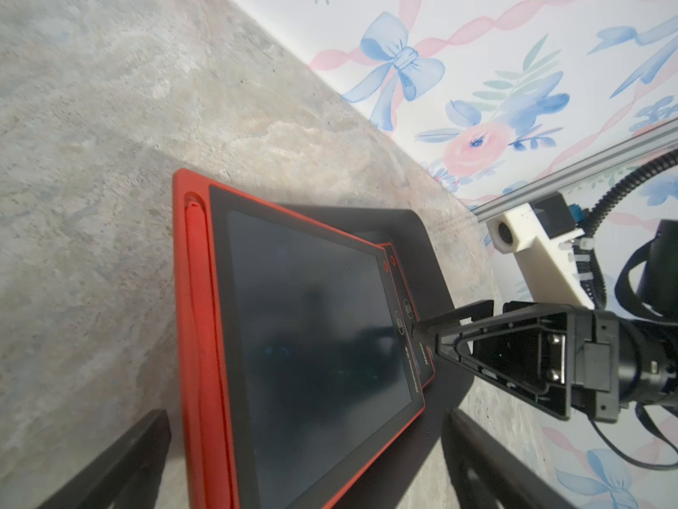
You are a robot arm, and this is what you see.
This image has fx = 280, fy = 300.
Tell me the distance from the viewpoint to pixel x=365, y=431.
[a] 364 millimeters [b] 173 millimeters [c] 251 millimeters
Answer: [b] 173 millimeters
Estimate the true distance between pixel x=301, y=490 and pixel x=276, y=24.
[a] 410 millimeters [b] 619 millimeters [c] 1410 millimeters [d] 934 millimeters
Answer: [a] 410 millimeters
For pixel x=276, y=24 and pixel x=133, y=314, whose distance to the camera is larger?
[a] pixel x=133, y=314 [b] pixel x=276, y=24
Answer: [b] pixel x=276, y=24
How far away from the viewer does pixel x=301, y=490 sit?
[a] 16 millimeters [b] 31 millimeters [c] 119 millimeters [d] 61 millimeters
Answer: [c] 119 millimeters
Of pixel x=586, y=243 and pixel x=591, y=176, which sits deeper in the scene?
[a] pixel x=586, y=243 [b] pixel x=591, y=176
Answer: [b] pixel x=591, y=176
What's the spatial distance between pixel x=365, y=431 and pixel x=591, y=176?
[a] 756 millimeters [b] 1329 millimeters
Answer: [a] 756 millimeters
